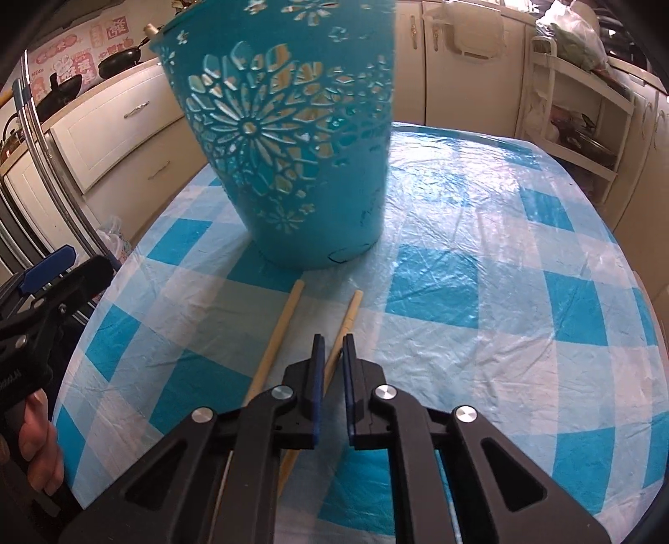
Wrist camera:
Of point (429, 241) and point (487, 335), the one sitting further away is point (429, 241).
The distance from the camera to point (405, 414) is 6.7 cm.
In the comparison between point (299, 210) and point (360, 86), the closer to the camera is point (360, 86).
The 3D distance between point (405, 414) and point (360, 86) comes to 11.9 cm.
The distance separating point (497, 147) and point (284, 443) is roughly 36.2 cm.
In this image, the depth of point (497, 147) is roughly 24.8 cm.
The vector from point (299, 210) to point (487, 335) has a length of 12.0 cm.
